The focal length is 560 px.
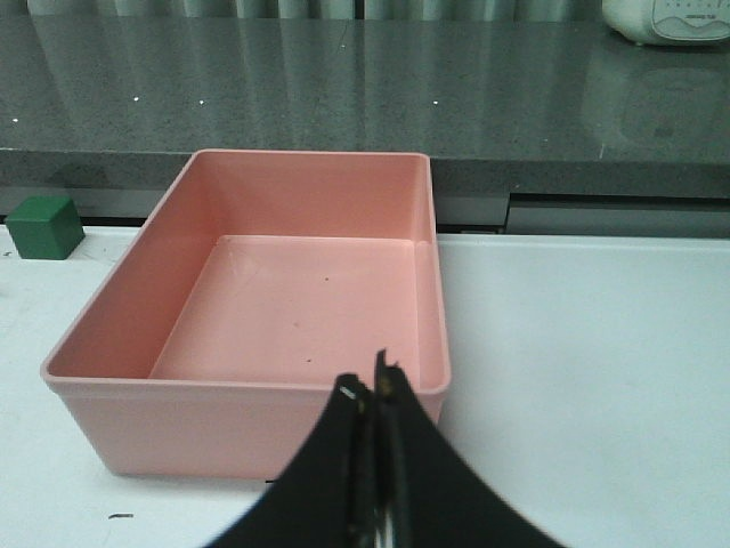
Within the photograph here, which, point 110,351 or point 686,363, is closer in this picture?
point 110,351

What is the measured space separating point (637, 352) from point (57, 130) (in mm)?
643

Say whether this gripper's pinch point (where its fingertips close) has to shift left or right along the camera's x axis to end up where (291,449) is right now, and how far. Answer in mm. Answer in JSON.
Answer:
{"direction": "left", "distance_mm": 47}

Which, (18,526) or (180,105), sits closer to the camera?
(18,526)

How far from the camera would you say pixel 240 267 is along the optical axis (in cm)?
57.9

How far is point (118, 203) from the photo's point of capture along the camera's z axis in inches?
25.35

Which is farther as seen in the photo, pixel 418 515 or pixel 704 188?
pixel 704 188

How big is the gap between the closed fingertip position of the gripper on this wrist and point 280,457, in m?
0.268

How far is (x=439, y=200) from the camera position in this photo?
0.629 meters

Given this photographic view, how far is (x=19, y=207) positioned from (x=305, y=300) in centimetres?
32.3

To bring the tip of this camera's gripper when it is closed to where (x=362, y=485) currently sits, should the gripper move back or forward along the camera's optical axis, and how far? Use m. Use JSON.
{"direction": "back", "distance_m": 0.033}

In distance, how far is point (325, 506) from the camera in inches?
2.74

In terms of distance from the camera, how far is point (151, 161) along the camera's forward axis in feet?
1.974

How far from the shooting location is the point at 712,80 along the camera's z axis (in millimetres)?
794

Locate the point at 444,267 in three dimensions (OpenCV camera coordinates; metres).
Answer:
(0.086, 0.007, 0.584)

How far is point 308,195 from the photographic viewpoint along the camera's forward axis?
23.44 inches

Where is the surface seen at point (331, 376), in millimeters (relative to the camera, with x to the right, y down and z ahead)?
(-24, 94, 458)

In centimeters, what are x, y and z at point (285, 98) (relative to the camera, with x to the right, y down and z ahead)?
(-9.9, -21.1, 73.6)

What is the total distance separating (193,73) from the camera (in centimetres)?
82.0

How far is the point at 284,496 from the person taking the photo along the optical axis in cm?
7.2

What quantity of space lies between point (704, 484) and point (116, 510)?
39.0 cm

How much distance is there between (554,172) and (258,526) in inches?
22.77

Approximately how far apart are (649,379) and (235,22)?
956mm

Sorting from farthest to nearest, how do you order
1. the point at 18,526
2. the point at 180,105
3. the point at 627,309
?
the point at 180,105
the point at 627,309
the point at 18,526

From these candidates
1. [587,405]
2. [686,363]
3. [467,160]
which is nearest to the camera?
[587,405]

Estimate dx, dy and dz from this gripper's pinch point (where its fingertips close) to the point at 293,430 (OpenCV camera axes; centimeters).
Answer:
(-4.4, 7.2, 22.7)

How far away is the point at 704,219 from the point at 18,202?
0.767 metres
